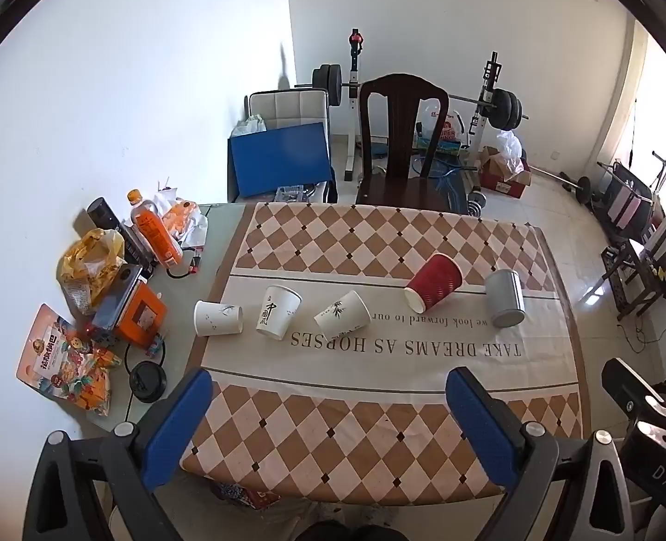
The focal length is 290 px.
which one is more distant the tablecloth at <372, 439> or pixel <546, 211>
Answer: pixel <546, 211>
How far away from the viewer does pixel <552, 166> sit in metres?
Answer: 2.30
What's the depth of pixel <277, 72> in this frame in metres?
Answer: 1.69
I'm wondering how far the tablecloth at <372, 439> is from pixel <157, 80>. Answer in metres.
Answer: 1.14
